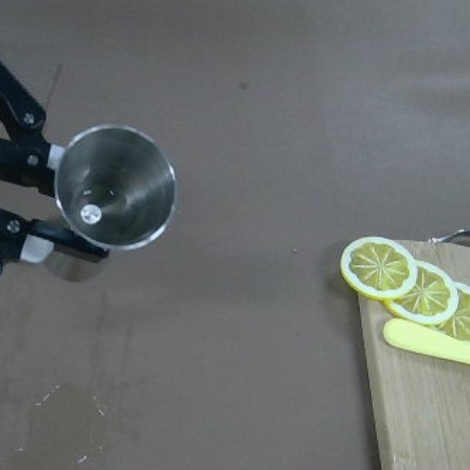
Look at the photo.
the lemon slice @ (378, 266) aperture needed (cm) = 5.8
